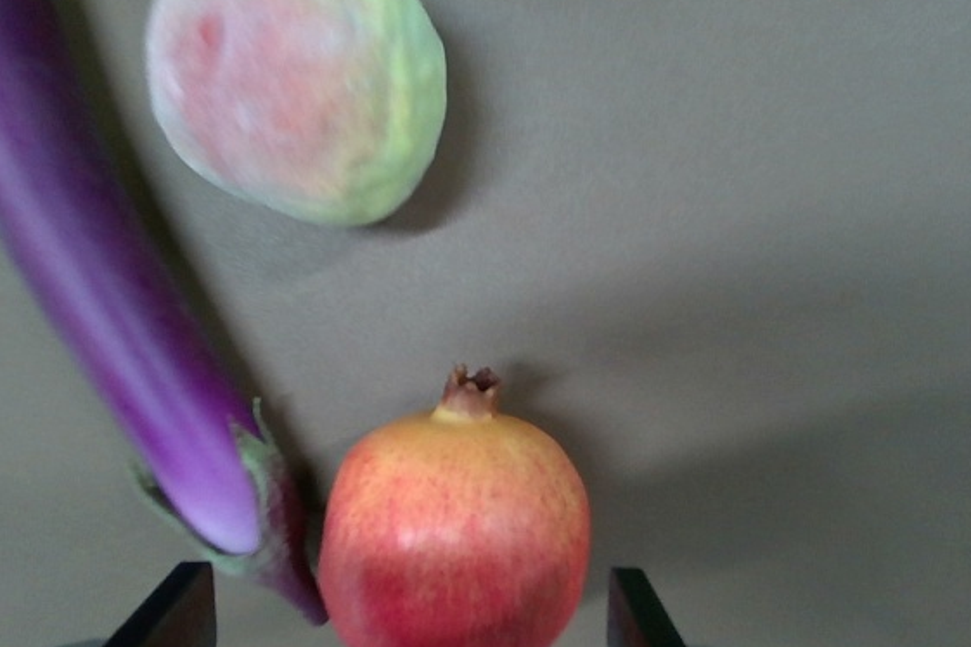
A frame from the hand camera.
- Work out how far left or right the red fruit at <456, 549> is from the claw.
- Maybe 1.0 cm right.
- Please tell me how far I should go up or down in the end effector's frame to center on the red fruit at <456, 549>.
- It's 1.0 cm up.
